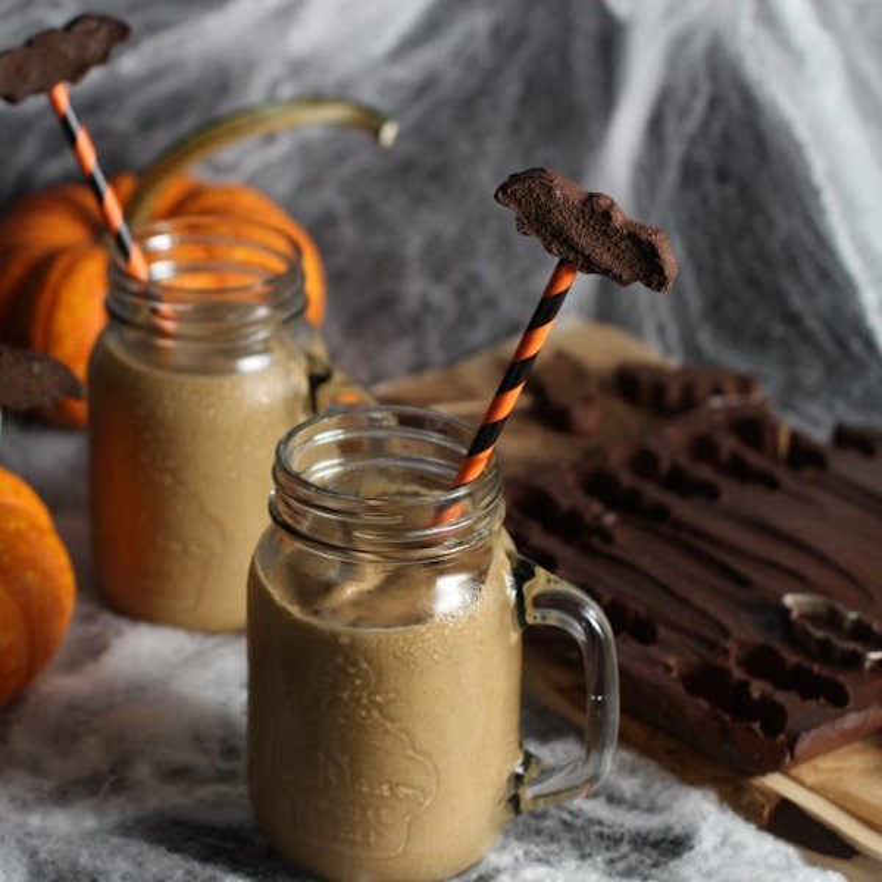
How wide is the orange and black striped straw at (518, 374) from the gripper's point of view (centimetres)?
Roughly 0.7 centimetres.
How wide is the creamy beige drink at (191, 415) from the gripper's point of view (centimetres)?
Roughly 7.5 centimetres.
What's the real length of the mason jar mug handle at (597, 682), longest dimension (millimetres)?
Maybe 68 millimetres.
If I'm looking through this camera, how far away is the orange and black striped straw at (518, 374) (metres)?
I'd say 0.723 metres.
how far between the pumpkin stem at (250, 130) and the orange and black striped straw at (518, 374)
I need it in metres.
roughly 0.337 metres
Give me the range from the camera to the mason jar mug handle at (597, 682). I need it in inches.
The mason jar mug handle at (597, 682) sits about 30.2 inches away.
